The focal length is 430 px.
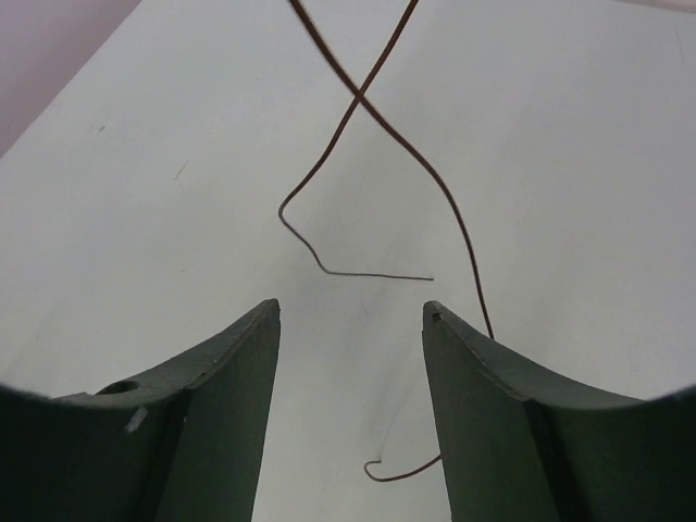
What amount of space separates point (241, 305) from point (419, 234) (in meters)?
0.180

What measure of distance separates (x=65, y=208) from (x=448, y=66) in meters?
0.464

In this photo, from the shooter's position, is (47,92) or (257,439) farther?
(47,92)

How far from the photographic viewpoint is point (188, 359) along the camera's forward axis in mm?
93

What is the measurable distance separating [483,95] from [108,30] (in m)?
0.550

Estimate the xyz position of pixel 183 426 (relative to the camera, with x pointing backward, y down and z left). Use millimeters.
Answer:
(-68, 26, 27)

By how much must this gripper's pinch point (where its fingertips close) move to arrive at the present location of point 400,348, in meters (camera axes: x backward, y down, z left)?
(-0.213, 0.055, -0.042)

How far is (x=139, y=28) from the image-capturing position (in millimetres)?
588

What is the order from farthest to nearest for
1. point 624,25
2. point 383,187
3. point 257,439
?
point 624,25, point 383,187, point 257,439

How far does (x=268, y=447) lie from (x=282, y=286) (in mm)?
140

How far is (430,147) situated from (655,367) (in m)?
0.277

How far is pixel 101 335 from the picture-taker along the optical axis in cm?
41.0

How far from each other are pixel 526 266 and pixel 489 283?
0.118 ft

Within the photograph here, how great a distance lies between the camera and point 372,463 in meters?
0.330

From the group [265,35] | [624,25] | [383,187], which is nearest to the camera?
[383,187]

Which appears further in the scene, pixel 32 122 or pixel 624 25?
pixel 32 122

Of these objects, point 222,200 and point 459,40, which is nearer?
point 222,200

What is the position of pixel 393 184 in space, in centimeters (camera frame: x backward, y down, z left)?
(-42.8, -8.0, -4.0)

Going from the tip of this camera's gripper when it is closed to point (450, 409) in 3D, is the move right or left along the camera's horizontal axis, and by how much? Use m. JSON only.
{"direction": "right", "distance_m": 0.026}

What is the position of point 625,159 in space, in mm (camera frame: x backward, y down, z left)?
(-400, -99, -259)

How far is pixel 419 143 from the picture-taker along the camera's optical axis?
1.451 feet

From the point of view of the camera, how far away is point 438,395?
0.403ft

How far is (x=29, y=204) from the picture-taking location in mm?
490

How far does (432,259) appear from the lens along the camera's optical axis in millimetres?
390

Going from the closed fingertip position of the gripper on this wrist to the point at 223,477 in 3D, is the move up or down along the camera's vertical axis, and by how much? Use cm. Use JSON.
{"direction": "down", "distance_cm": 2.8}

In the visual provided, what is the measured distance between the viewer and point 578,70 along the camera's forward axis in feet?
1.474

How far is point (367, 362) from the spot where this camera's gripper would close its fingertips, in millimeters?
223
